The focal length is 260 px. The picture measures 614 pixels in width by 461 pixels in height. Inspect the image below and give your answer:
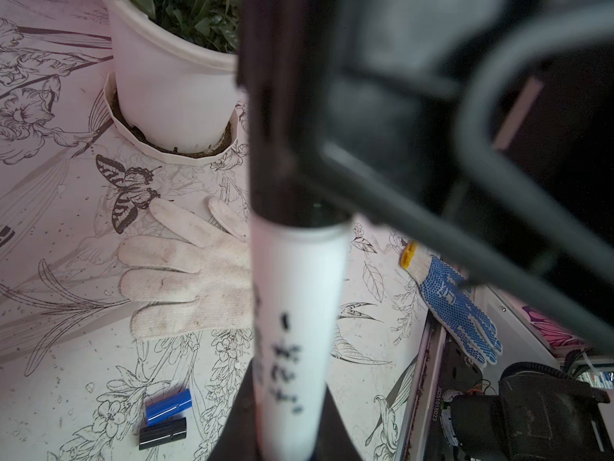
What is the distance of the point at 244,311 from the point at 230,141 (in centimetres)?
22.6

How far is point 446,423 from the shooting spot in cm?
33.9

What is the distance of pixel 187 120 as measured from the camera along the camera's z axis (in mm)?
275

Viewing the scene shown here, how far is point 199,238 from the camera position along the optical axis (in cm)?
27.9

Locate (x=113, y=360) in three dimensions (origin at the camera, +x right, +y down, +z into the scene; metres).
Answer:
(-0.161, 0.101, 0.203)

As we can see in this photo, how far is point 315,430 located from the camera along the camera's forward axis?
0.062m

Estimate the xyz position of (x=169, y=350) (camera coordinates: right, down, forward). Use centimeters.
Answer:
(-12.6, 10.2, 22.7)

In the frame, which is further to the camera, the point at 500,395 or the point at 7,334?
the point at 500,395

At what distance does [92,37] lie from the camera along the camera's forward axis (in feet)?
1.037

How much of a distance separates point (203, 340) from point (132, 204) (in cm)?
15.3

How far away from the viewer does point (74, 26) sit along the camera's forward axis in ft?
1.012

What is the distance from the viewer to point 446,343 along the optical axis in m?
0.420

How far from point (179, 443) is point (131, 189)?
9.11 inches

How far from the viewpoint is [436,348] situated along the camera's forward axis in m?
0.407

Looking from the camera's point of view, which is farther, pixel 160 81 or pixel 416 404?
pixel 416 404

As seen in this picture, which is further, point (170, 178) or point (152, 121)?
point (170, 178)

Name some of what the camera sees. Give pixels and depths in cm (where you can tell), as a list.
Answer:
- glove [183,279]: 25.3 cm
- white pen [293,311]
- plant pot [172,80]: 22.7 cm

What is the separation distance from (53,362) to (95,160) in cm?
18.4
